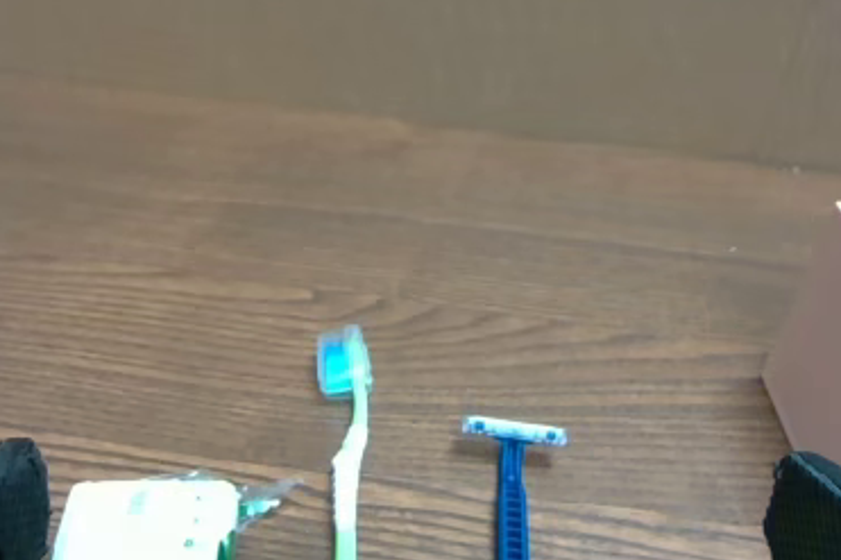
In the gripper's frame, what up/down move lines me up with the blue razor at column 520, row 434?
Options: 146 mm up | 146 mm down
146 mm down

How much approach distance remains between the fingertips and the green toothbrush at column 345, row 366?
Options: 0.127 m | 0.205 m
0.205 m

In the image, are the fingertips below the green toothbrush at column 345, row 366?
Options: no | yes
yes

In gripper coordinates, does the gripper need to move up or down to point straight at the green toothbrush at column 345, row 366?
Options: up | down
down

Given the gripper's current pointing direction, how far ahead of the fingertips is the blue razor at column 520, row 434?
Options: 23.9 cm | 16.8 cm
16.8 cm

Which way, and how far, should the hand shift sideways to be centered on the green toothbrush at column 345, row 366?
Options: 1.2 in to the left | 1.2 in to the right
1.2 in to the left

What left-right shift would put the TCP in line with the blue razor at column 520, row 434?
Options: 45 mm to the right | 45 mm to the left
45 mm to the right

